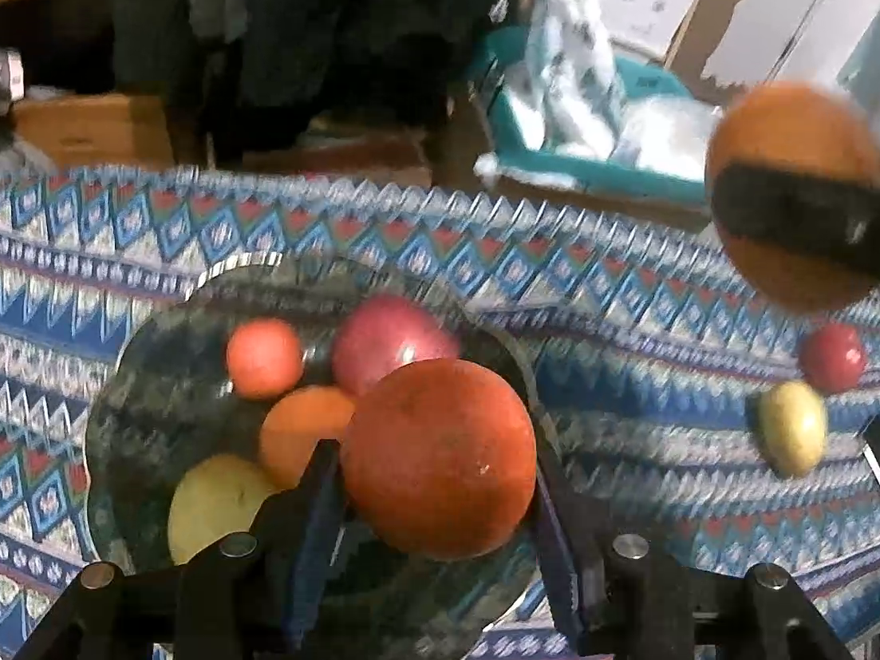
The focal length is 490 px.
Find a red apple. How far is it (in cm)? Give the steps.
Pixel: (387, 332)
Edges: (331, 359), (434, 318)
Apparent span = sqrt((434 - 331)^2 + (359 - 318)^2) = 111 px
True span ≈ 5.7 cm
Depth = focal length * true span / apparent span = 490 * 5.7 / 111 = 25.2 cm
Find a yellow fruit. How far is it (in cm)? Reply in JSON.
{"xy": [791, 412], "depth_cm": 30.7}
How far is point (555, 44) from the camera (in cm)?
47.9
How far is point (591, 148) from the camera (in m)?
0.545
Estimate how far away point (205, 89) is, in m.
0.681
